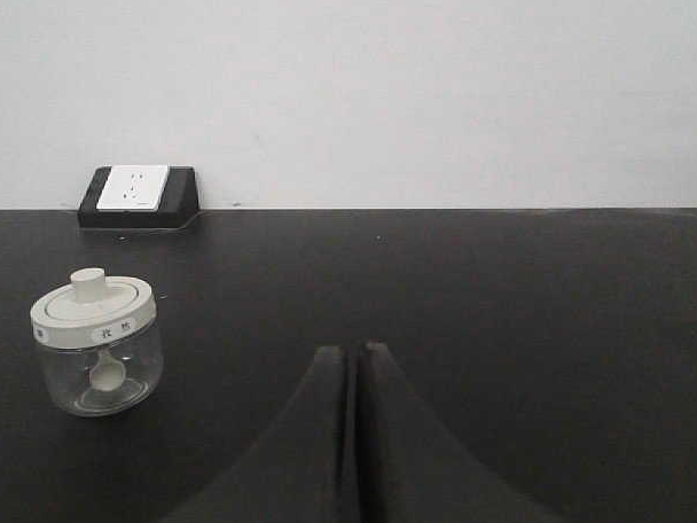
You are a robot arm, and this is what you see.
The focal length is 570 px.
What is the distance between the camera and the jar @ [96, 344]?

38.0 cm

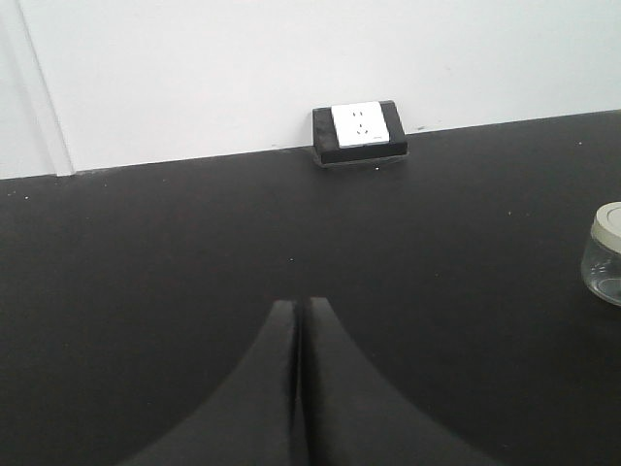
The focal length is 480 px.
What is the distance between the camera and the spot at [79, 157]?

81.7 cm

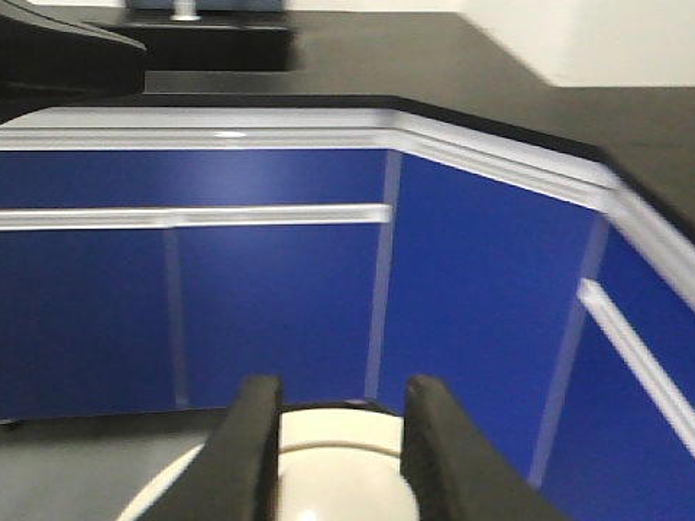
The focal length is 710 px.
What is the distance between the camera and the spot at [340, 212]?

127.7 cm

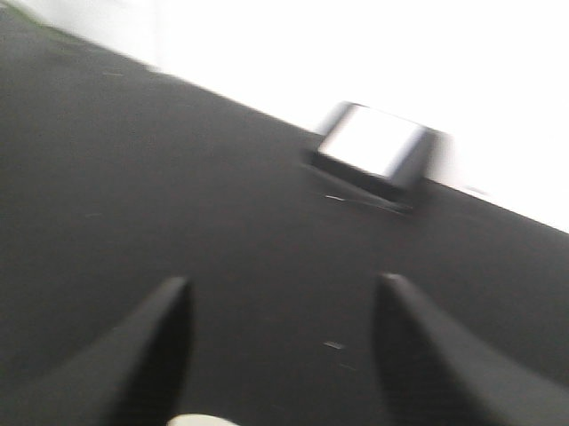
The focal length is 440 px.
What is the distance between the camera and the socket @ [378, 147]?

55.8 cm

